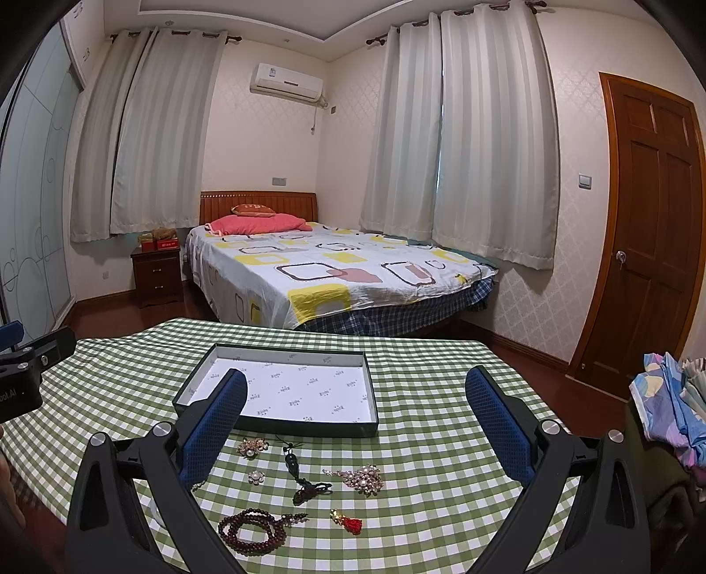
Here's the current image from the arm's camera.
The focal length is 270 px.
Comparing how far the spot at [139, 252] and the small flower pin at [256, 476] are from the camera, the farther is the spot at [139, 252].
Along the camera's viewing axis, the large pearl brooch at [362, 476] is 0.291 meters out.
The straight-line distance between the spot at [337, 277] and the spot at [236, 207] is 1.850 meters.
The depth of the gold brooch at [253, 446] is 0.317 meters.
